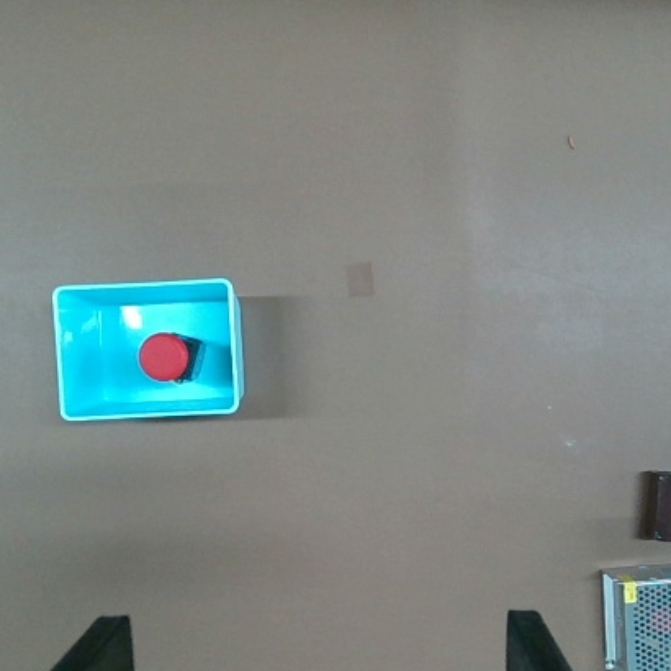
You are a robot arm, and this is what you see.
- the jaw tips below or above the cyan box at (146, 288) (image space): Below.
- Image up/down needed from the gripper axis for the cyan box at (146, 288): Up.
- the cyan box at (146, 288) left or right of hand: Left.
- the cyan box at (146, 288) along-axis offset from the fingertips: 36 centimeters.
